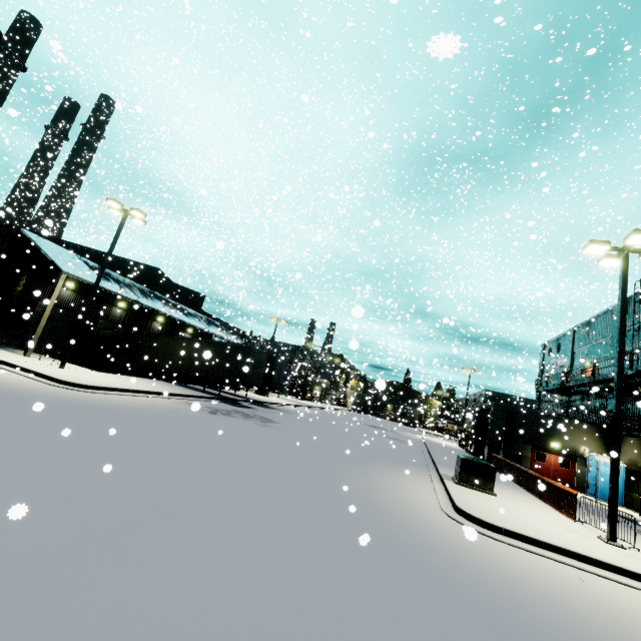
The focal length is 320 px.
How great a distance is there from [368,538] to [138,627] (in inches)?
163

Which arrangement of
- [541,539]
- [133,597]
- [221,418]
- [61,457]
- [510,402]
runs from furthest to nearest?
[510,402]
[221,418]
[541,539]
[61,457]
[133,597]

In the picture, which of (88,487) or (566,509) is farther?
(566,509)

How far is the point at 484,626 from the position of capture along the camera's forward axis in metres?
4.34

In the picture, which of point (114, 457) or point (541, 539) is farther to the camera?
point (541, 539)

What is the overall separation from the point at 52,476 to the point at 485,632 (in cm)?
700

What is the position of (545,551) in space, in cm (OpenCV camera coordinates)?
(560, 575, 798)

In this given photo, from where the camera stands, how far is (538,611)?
511 centimetres

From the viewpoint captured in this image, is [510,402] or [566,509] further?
[510,402]

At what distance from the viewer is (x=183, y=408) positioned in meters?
16.4

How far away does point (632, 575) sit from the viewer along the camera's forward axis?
7547 mm

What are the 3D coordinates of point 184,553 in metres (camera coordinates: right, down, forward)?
(-1.80, 3.09, 4.25)

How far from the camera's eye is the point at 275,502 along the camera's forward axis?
6891 millimetres

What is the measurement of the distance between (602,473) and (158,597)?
28.7 meters

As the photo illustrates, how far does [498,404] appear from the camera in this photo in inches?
1026

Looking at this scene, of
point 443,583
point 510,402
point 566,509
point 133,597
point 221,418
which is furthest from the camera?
point 510,402

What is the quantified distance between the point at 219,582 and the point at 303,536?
6.89 ft

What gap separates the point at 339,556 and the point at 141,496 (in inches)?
138

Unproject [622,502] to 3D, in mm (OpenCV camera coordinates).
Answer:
(19874, 11964, 21094)

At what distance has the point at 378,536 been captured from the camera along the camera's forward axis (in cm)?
646

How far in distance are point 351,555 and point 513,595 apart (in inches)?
112

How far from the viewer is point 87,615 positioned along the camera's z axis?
295cm

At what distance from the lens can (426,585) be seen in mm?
5020
